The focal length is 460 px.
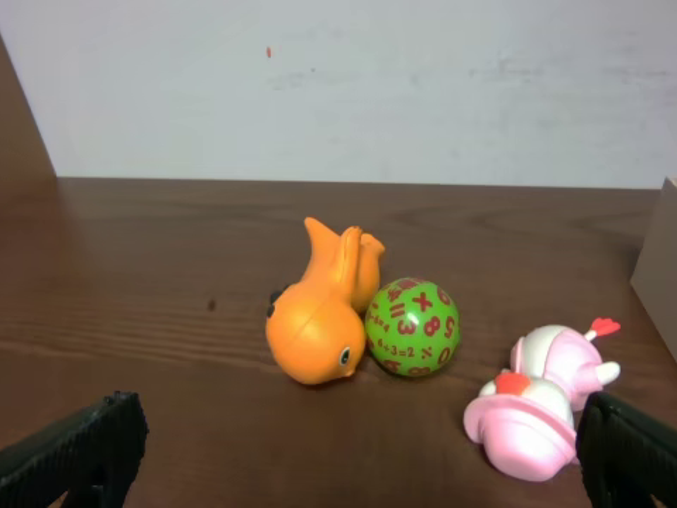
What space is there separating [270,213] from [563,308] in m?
0.347

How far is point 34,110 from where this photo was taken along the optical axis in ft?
2.237

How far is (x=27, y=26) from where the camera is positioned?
0.617m

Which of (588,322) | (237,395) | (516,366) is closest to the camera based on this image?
(516,366)

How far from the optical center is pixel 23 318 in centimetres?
41.2

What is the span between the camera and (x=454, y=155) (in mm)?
596

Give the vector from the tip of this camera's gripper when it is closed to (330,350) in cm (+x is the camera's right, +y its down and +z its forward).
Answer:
(-0.7, 2.8, 19.9)

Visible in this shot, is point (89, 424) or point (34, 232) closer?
point (89, 424)

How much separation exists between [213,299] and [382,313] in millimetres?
186

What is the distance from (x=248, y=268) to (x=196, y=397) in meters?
0.166

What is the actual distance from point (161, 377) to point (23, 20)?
1.849ft

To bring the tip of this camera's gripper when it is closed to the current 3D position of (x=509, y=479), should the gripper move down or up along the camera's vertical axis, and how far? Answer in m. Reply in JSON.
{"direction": "down", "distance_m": 0.094}

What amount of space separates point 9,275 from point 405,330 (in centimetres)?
42.3

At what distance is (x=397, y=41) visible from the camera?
0.539 metres

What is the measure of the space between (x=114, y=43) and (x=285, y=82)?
9.18 inches

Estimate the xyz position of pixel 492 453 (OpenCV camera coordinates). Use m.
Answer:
(0.086, 0.111, 0.251)

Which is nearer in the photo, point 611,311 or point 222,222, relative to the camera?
point 611,311

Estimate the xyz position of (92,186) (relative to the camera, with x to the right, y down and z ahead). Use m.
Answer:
(-0.361, -0.098, 0.682)

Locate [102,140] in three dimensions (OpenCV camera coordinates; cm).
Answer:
(-34.9, -16.8, 68.5)

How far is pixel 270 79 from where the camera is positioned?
59.1 cm

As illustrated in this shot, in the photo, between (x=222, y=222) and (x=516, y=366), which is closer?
(x=516, y=366)

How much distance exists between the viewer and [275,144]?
0.636 meters

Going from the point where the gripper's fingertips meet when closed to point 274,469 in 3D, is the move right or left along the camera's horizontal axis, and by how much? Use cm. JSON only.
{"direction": "left", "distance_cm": 4.0}

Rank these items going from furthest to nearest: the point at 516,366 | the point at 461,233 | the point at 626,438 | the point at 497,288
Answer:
the point at 461,233 > the point at 497,288 > the point at 516,366 > the point at 626,438

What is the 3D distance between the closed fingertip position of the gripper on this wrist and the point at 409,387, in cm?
23.6

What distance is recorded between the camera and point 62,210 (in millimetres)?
611

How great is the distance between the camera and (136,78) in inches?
24.64
